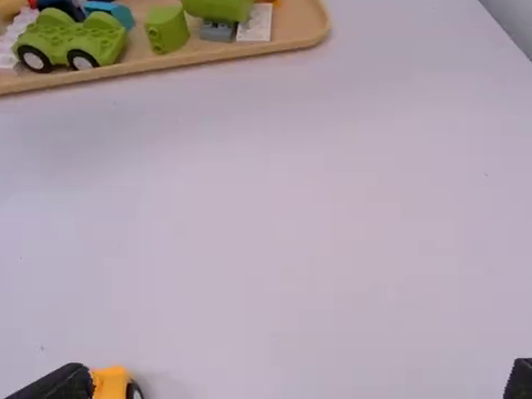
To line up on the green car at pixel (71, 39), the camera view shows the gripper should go up.
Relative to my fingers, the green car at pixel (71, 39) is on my left.
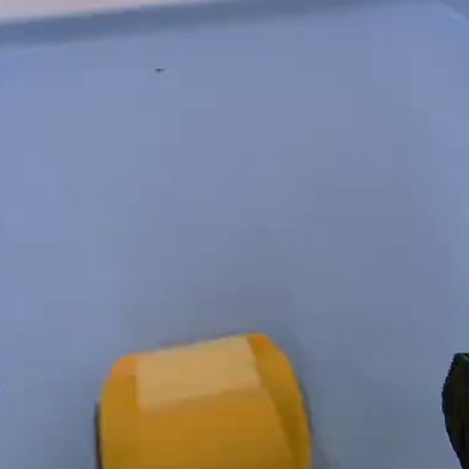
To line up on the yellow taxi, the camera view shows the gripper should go down.
